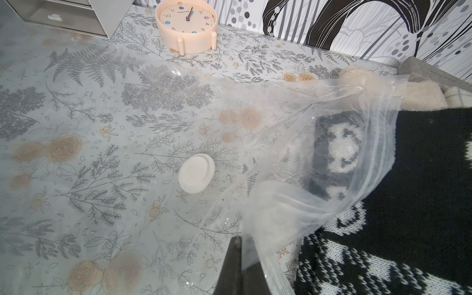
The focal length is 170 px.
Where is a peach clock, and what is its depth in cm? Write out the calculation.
Location: (186, 22)
Edge pixels: (158, 27), (217, 27)
Size in pixels = 217 − 158 = 59 px
Actual size ≈ 11.4 cm
Depth = focal length × actual size ÷ size in pixels = 170 × 11.4 ÷ 59 = 32.8 cm
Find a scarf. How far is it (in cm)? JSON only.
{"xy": [422, 178], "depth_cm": 19.5}
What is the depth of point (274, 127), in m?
0.302
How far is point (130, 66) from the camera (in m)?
0.312
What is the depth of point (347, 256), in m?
0.171
